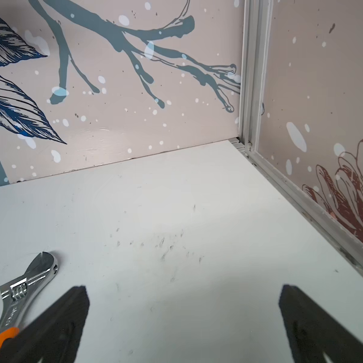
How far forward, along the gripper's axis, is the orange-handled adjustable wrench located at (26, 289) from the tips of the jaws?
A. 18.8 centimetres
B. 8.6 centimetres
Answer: B. 8.6 centimetres
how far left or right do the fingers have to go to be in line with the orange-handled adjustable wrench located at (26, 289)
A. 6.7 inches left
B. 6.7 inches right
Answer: A. 6.7 inches left
